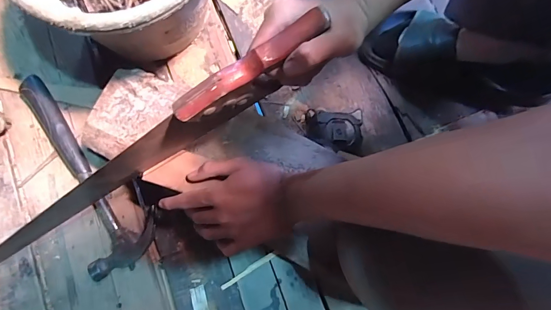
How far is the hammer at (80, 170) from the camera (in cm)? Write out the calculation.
Opposite edges: (30, 74), (106, 276)
True span parallel to the image plane ≈ 32.3 cm
Span in pixels = √((106 − 30)² + (276 − 74)²) = 216 px
Focal length ≈ 350 px
Depth = focal length × true span ÷ span in pixels = 350 × 32.3 ÷ 216 = 52.3 cm
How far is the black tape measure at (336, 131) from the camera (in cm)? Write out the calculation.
Opposite edges: (304, 131), (361, 131)
True span parallel to the image plane ≈ 8.4 cm
Span in pixels = 361 − 304 = 57 px
Depth = focal length × true span ÷ span in pixels = 350 × 8.4 ÷ 57 = 51.6 cm
